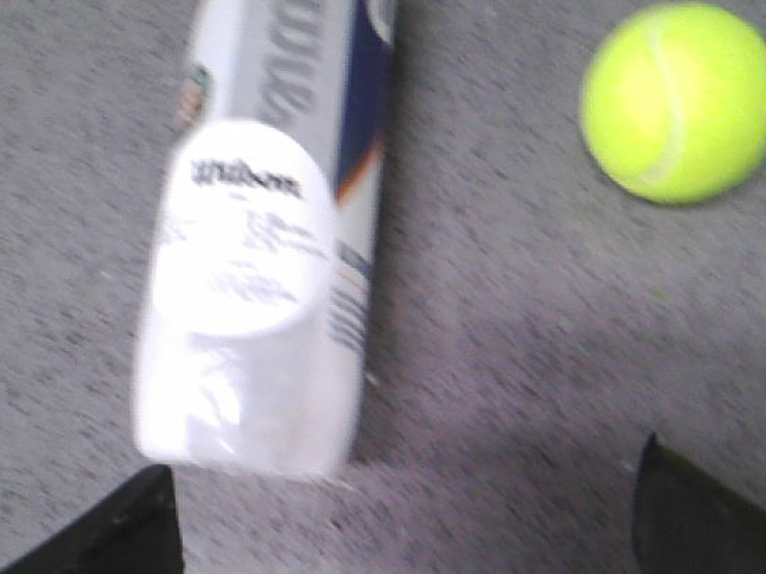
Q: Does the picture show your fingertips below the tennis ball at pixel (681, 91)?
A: yes
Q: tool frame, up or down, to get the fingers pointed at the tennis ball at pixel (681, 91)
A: up
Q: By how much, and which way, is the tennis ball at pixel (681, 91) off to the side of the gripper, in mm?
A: right 93
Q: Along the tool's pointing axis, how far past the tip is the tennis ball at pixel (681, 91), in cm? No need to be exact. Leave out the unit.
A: 14
